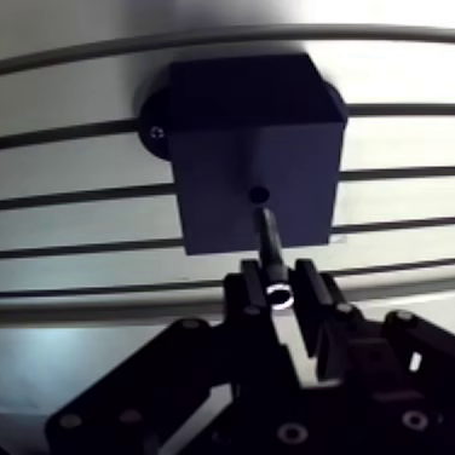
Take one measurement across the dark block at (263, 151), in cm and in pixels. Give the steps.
Actual span ≈ 7.3 cm
Edges: (170, 159), (341, 146)
Span in pixels = √((341 - 170)² + (159 - 146)²) = 171 px
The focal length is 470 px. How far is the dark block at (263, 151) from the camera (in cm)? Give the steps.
Depth = focal length × actual span / span in pixels = 470 × 7.3 / 171 = 20.1 cm
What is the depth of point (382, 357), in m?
0.10
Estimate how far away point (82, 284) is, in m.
0.37
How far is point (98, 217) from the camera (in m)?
0.32
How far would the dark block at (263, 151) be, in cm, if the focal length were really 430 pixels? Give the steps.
Depth = focal length × actual span / span in pixels = 430 × 7.3 / 171 = 18.4 cm
